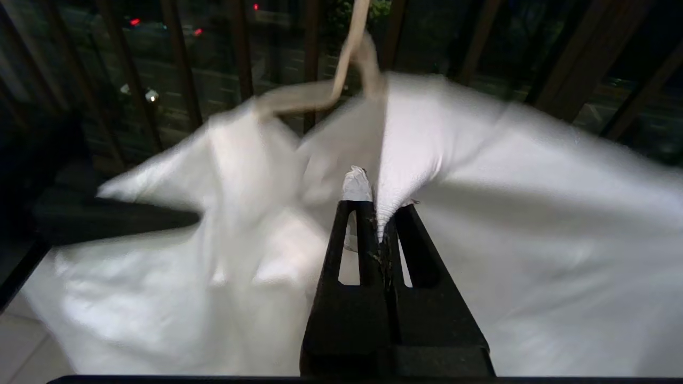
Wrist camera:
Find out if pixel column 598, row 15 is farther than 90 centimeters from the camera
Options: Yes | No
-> No
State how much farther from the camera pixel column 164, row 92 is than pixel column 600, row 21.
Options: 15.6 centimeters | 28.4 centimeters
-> 28.4 centimeters
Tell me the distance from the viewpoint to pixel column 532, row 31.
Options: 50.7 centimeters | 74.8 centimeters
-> 50.7 centimeters
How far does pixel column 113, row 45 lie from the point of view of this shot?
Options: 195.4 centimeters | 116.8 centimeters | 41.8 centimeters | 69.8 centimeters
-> 69.8 centimeters
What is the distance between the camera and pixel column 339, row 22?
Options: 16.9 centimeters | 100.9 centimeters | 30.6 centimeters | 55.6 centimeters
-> 55.6 centimeters
